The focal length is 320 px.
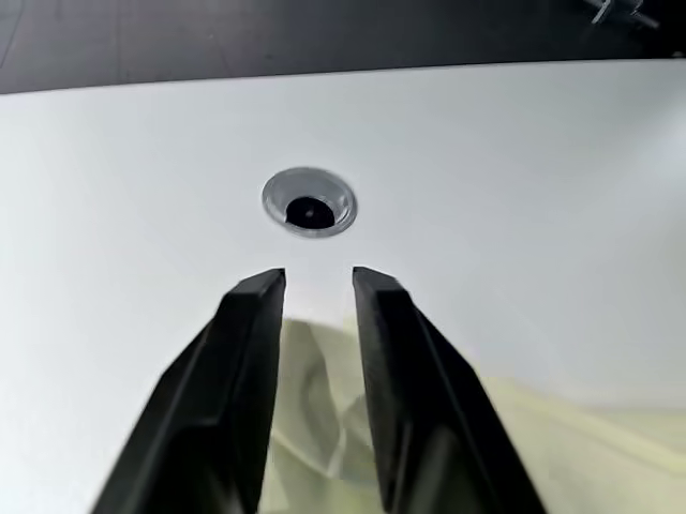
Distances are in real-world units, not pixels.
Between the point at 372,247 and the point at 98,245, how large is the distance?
15.2cm

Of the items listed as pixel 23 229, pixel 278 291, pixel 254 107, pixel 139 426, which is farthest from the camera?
pixel 254 107

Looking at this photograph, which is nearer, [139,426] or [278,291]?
[139,426]

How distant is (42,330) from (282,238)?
4.74 inches

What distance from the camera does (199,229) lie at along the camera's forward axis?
18.9 centimetres

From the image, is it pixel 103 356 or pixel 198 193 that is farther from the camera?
pixel 198 193

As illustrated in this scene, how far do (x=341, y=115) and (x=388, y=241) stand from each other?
0.122m

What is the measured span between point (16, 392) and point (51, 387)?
13 millimetres

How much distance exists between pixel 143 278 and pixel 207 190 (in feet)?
0.224

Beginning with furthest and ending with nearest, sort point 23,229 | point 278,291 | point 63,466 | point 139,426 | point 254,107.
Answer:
point 254,107 > point 23,229 > point 63,466 > point 278,291 > point 139,426

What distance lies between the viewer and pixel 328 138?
9.57 inches

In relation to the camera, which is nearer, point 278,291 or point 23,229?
point 278,291

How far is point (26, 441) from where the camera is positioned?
0.408ft

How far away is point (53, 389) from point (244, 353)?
13.2 cm

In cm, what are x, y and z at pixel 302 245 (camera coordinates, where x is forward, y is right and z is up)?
(19.4, -2.6, 1.7)

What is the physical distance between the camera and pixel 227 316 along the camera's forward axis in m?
0.067

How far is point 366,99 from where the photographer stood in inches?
10.81

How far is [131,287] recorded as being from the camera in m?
0.165

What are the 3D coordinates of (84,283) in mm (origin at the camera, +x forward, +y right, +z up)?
(162, -131, -5)

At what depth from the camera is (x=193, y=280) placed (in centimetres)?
17.2

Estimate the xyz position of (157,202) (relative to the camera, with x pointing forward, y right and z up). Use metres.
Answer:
(0.194, -0.113, 0.042)

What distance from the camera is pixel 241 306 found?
7.0cm

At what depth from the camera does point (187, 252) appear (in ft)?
0.592
